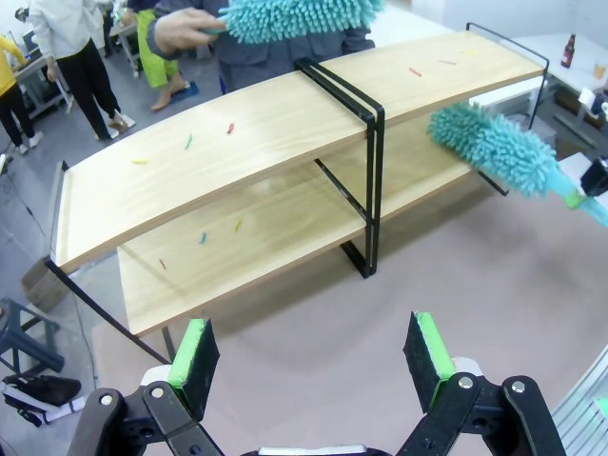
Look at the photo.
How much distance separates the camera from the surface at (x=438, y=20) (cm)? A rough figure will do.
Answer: I'd say 144 centimeters.
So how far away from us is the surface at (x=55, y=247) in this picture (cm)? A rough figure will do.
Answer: I'd say 34 centimeters.
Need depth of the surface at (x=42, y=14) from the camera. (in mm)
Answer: Roughly 1166 millimeters.
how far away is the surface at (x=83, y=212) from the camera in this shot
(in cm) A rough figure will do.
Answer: The surface at (x=83, y=212) sits about 37 centimeters away.
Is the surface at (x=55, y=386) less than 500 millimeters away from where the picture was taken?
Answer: nope
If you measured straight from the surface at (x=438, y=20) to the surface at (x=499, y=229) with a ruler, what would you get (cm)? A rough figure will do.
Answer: Around 133 centimeters, point to point.
